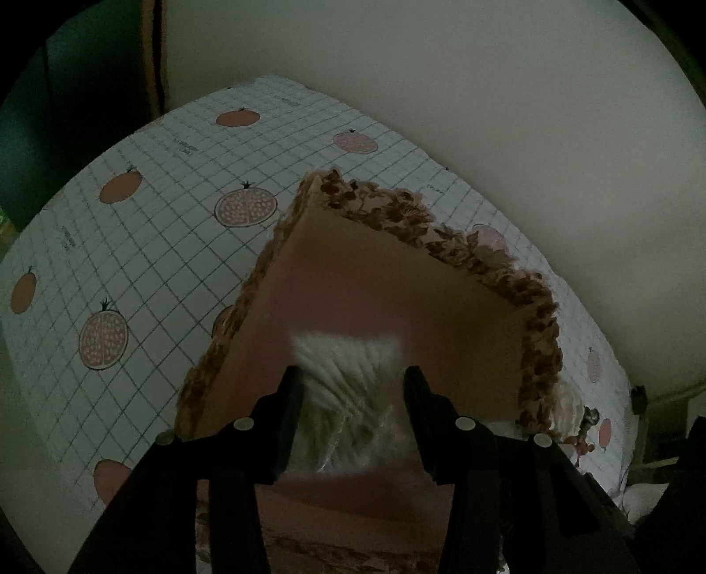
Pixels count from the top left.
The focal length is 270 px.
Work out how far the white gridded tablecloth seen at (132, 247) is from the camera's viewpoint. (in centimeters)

21.3

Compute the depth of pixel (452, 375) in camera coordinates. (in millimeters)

244

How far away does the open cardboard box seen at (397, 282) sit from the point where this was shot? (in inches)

9.5

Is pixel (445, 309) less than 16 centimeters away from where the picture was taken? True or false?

False

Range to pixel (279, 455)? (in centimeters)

7.2

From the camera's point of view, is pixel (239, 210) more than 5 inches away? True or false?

True

